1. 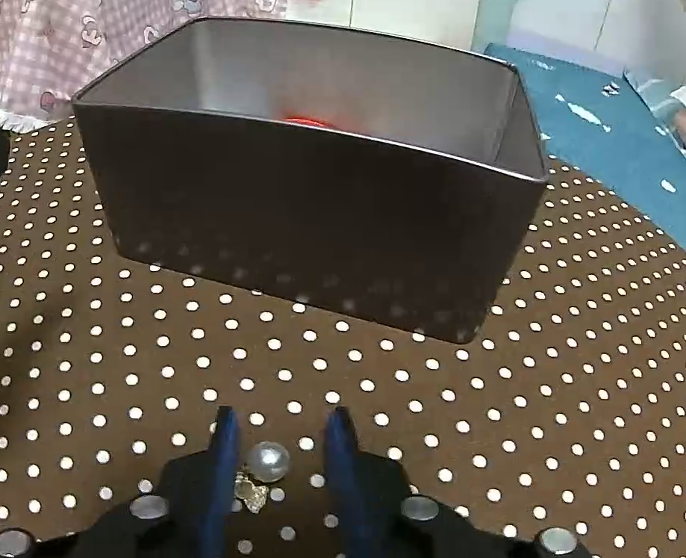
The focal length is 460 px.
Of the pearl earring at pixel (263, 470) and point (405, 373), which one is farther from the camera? I'd go with point (405, 373).
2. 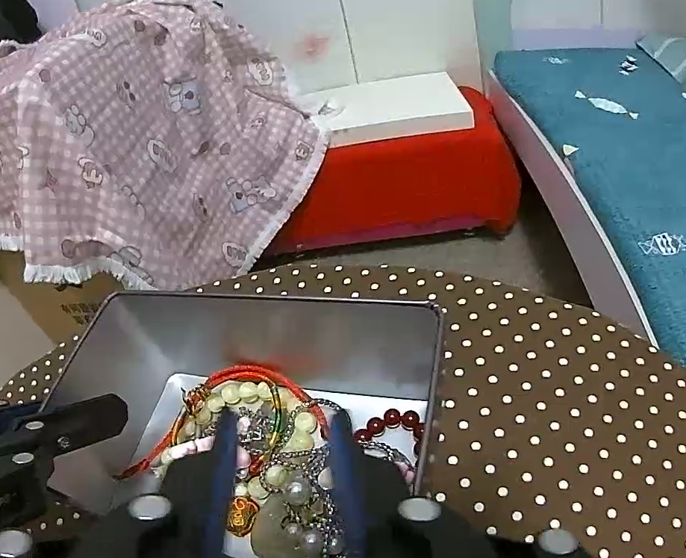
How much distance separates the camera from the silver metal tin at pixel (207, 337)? That's 19.9 centimetres.
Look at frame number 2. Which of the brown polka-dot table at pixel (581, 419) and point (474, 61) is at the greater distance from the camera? It would be point (474, 61).
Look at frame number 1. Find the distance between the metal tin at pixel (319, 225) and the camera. I'd say 13.2 centimetres.
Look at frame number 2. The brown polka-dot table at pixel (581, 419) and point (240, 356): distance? I'd say 15.8 centimetres.
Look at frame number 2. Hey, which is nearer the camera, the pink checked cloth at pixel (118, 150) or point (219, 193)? The pink checked cloth at pixel (118, 150) is nearer.
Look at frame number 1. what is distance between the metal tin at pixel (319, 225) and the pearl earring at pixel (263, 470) That's roughly 7.1 centimetres.
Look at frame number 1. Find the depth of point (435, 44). 17.0 centimetres, roughly.
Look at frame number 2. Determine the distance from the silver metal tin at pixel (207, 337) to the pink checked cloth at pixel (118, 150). It's about 64.8 centimetres.
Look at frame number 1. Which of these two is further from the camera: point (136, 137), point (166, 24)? Point (166, 24) is farther.
